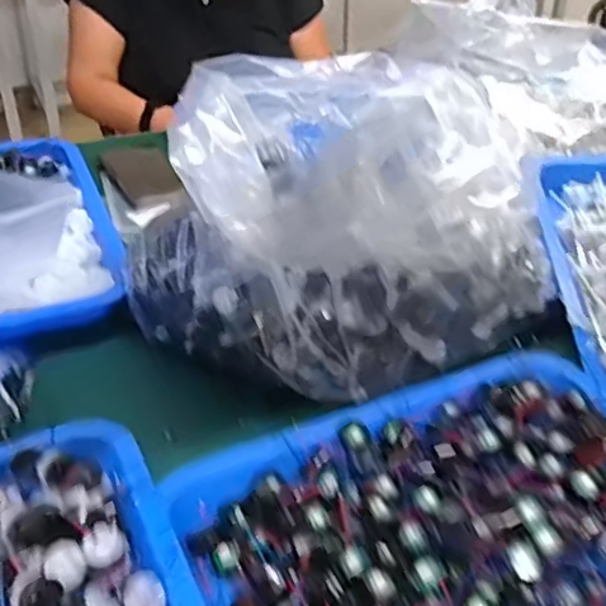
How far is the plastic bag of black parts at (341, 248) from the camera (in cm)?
59.5
